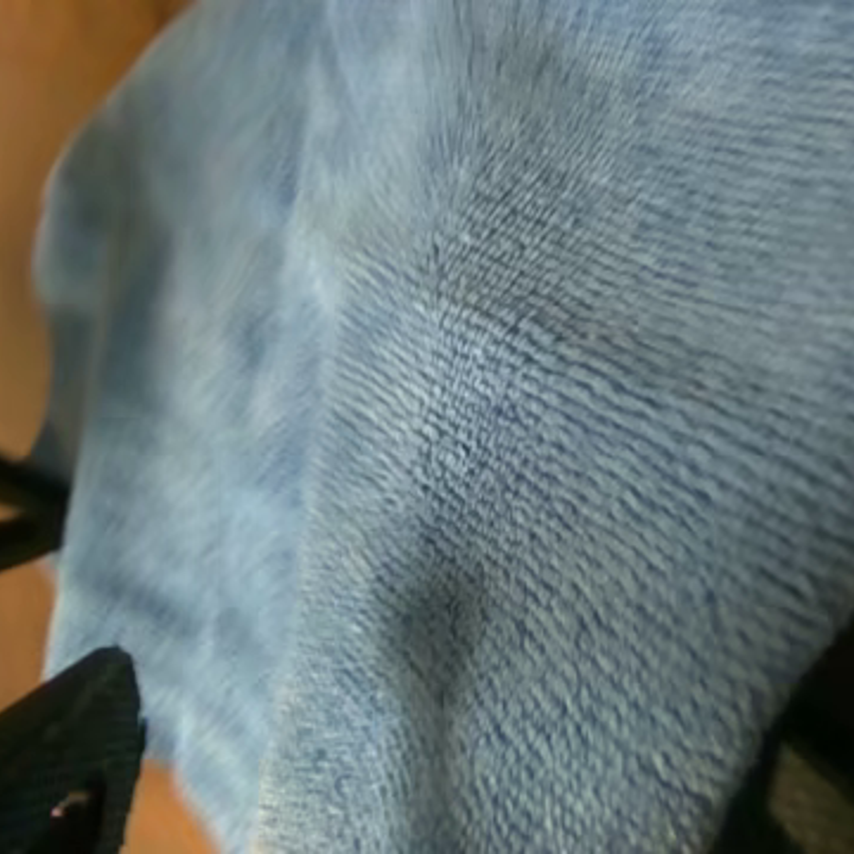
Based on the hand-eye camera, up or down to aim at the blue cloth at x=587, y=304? Needs to go up.
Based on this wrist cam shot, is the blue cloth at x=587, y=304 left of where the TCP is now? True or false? False.
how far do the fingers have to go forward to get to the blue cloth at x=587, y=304 I'd say 2.7 cm.
